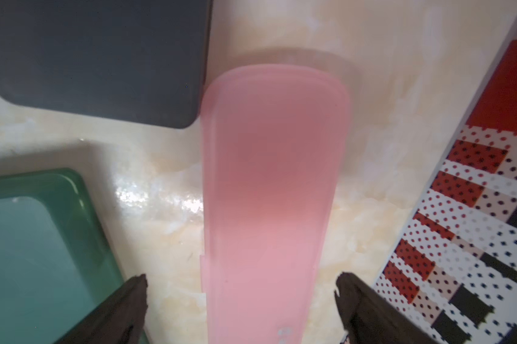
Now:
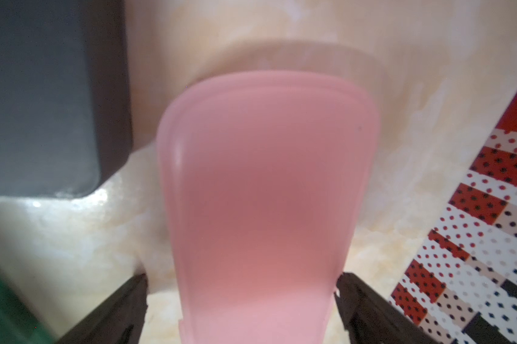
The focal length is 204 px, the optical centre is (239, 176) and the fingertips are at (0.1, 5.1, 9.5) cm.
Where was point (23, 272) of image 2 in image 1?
[107, 203]
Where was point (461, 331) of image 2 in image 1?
[447, 302]
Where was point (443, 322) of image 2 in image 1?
[433, 296]
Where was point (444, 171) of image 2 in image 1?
[424, 151]
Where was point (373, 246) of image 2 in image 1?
[369, 211]
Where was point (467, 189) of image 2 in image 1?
[453, 178]
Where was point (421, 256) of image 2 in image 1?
[414, 239]
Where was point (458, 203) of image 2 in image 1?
[445, 190]
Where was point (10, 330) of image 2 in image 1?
[98, 243]
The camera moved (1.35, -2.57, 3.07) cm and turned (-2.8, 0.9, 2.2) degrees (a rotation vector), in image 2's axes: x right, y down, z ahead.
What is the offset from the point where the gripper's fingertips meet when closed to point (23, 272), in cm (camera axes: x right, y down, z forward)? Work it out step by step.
In image 1: (107, 203)
Lens distortion: small
Corrected for the turn = (107, 203) rotated by (2.8, -0.9, -2.2) degrees = (104, 198)
Parallax in x = 104 - 23 = 81 px
Pixels from centre = 104 - 239 = -135 px
Depth = (focal length * move right - pixels from centre * move ahead) / parallax = (204 * 1.35 - (-135) * 3.07) / 81 = (275.4 - (-414.45)) / 81 = 689.85 / 81 = 8.5 cm
Right of the camera ≈ -9.1 cm
Down from the camera ≈ 3.8 cm
From the fingertips = (right, down, depth) - fingertips = (-9.1, 3.8, 8.5) - (0.1, 5.1, 9.5) = (-9.2, -1.3, -1.0) cm
Is that point where the fingertips would close? no
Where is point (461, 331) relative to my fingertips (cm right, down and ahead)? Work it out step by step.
In image 1: (447, 302)
Lens distortion: small
Corrected for the turn = (447, 302) rotated by (2.8, -0.9, -2.2) degrees = (439, 279)
Parallax in y = 279 - 331 = -52 px
Pixels from centre = 279 - 176 = 103 px
Depth = (focal length * move down - pixels from centre * move ahead) / parallax = (204 * (-2.57) - 103 * 3.07) / (-52) = (-524.28 - 316.21) / (-52) = -840.49 / (-52) = 16.2 cm
Right of the camera ≈ 17.6 cm
Down from the camera ≈ 11.6 cm
From the fingertips = (right, down, depth) - fingertips = (17.6, 11.6, 16.2) - (0.1, 5.1, 9.5) = (17.5, 6.5, 6.7) cm
Is that point where the fingertips would close? no
